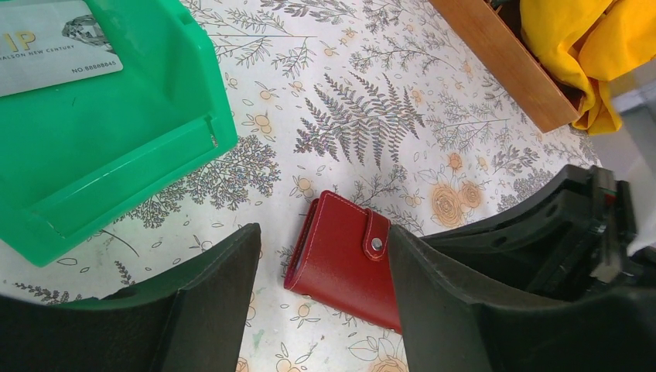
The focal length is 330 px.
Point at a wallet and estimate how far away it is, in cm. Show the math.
Location: (338, 269)
Edges: (339, 310), (377, 213)
Apparent span = sqrt((377 - 339)^2 + (310 - 213)^2) = 104 px
True span: about 7.6 cm
Depth = focal length * true span / apparent span = 330 * 7.6 / 104 = 24.1 cm
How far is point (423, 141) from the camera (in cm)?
34.2
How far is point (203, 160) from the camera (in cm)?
20.1
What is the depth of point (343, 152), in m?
0.29
